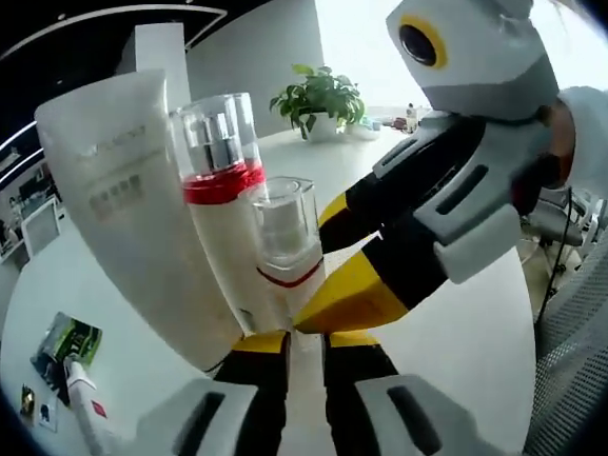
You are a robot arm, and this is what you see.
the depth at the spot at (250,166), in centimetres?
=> 10.5 centimetres
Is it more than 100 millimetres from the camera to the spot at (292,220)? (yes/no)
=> No
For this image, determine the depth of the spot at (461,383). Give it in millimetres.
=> 94 millimetres
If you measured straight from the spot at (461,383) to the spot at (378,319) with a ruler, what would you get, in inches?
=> 4.2 inches
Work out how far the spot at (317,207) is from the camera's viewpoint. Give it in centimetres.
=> 34.3 centimetres
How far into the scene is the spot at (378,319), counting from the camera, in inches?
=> 3.0 inches
